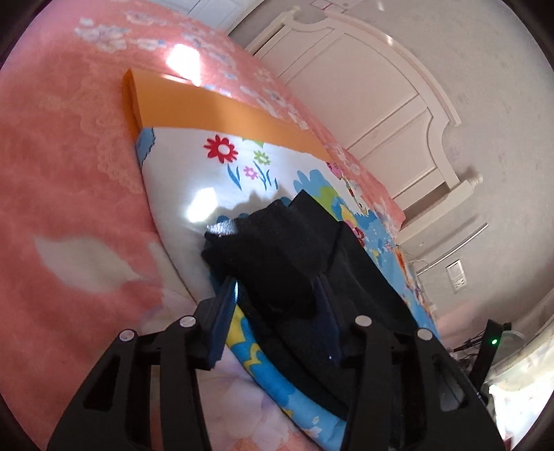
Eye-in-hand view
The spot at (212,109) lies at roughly 23.2 centimetres from the camera.
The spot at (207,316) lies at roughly 8.1 centimetres from the camera.
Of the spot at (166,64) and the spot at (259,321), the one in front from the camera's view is the spot at (259,321).
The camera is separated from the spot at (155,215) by 12.4 centimetres.
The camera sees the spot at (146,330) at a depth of 8.2 centimetres.
